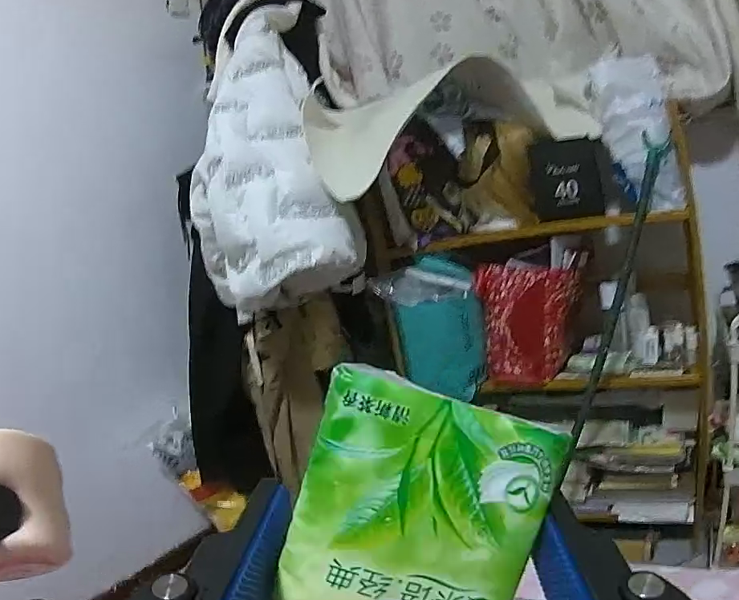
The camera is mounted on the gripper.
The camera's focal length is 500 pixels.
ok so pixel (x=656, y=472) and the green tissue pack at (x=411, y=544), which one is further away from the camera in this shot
pixel (x=656, y=472)
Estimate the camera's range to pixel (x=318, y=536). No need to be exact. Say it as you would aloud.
nine centimetres
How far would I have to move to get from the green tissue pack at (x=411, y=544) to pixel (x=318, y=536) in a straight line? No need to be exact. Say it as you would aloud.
two centimetres
